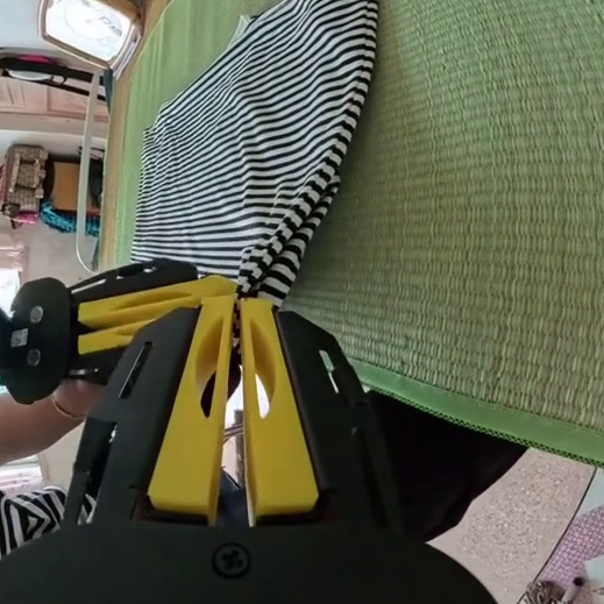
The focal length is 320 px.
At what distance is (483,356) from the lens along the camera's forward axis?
0.657 feet

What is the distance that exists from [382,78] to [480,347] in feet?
0.773

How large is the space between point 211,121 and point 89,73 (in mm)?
1448

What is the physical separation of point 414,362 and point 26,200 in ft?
9.783

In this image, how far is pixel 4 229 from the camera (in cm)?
230.2

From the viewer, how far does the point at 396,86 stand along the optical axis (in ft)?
0.809

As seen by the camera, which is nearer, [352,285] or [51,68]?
[352,285]

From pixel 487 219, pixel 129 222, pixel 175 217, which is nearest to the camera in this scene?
pixel 487 219

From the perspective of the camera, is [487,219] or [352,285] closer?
[487,219]

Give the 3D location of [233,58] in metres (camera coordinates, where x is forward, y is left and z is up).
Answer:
(0.417, 0.085, 0.378)

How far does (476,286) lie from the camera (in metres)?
0.206

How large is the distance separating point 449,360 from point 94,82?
1809 millimetres

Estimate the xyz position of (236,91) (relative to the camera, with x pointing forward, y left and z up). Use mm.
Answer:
(410, 80, 307)

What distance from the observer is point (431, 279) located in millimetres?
231

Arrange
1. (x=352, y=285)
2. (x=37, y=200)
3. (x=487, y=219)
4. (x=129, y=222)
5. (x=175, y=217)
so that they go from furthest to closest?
(x=37, y=200) → (x=129, y=222) → (x=175, y=217) → (x=352, y=285) → (x=487, y=219)

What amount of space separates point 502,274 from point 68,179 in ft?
10.353

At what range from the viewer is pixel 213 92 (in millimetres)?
475

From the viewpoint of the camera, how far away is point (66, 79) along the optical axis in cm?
116.1

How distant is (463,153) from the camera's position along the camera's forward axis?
0.693ft

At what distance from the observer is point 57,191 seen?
2.179 metres

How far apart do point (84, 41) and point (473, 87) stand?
5.240 ft

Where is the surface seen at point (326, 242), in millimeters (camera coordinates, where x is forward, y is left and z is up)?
(311, -25, 57)

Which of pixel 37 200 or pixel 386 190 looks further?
pixel 37 200
